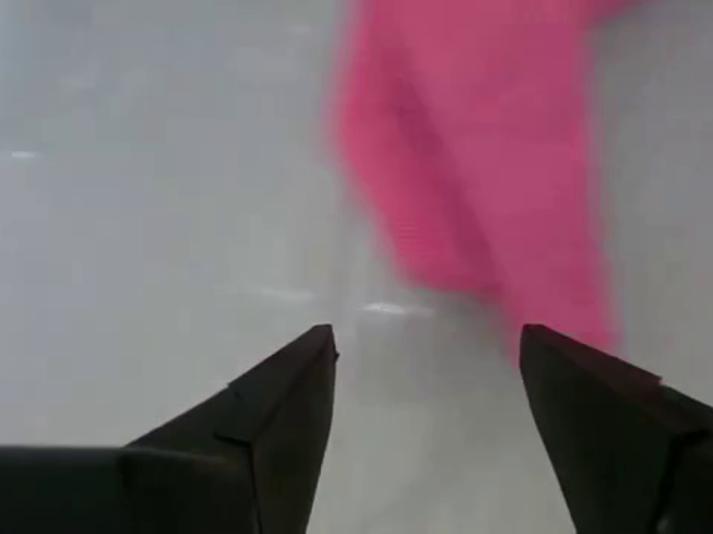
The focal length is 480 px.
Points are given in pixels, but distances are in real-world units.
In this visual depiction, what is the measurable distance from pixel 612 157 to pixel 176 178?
0.194 meters

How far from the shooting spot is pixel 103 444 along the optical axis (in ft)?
0.743

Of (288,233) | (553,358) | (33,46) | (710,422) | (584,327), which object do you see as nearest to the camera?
(710,422)

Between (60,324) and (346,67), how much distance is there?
0.598 ft

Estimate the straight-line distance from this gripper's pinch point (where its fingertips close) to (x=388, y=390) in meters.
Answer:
0.097

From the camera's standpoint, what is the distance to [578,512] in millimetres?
82

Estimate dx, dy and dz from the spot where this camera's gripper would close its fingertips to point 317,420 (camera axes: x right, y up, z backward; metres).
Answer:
(-0.024, -0.008, 0.019)

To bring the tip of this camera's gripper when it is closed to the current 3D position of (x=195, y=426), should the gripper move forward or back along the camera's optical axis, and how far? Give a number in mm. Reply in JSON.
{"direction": "back", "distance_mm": 43}

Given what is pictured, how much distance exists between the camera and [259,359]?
0.703 feet

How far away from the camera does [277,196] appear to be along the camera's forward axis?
220 millimetres

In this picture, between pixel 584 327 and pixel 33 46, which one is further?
pixel 33 46

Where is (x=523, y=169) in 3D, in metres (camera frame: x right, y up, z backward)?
(0.069, 0.040, -0.195)

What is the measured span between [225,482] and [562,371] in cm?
6.1

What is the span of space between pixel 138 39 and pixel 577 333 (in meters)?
0.246

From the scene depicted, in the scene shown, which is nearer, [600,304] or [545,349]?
[545,349]

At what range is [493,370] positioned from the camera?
19.2 cm

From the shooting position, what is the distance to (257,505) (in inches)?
2.47

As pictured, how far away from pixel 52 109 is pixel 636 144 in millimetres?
276

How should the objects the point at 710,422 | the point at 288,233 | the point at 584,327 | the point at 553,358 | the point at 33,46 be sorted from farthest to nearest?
the point at 33,46 > the point at 288,233 > the point at 584,327 > the point at 553,358 > the point at 710,422

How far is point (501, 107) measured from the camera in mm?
199

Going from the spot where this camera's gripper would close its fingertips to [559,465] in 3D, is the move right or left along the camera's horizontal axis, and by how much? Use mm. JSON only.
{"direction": "right", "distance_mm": 22}

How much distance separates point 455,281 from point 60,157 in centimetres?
20.4

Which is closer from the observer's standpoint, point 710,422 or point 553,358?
point 710,422

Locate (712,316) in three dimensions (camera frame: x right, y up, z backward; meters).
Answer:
(0.137, -0.019, -0.176)

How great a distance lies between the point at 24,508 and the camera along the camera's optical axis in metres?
0.038

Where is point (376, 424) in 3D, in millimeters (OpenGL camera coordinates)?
(9, -66, -200)

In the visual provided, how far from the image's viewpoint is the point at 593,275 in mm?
186
